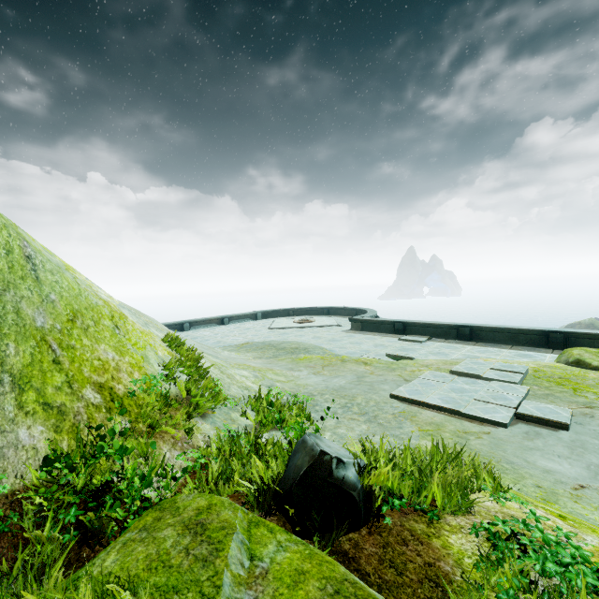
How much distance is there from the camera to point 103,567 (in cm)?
198

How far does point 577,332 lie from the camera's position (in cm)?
1271

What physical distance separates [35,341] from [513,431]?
7766mm

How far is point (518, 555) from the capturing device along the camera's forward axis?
2.00 m

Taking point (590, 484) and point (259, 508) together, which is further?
point (590, 484)

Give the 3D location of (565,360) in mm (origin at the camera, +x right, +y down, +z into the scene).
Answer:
(8453, 1946, 9508)

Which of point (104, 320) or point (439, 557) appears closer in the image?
point (439, 557)

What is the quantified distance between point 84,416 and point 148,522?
1994 mm

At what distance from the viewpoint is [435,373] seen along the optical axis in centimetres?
861

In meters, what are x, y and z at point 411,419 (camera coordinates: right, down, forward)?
(2.29, 2.46, 6.14)

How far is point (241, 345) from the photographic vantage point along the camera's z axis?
15930mm

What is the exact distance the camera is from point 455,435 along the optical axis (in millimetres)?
5457

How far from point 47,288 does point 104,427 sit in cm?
235

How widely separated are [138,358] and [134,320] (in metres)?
1.28

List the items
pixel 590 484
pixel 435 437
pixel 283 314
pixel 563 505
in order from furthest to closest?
1. pixel 283 314
2. pixel 435 437
3. pixel 590 484
4. pixel 563 505

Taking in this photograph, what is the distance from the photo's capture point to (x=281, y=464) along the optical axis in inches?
115

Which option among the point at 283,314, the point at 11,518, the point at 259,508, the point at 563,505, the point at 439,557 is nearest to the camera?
the point at 439,557

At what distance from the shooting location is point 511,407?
20.4 feet

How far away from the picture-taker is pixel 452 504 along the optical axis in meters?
2.23

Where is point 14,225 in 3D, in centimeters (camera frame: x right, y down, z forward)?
(-450, -118, 473)

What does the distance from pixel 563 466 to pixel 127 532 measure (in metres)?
5.83

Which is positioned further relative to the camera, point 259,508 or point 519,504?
point 519,504

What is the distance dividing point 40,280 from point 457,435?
7283 mm
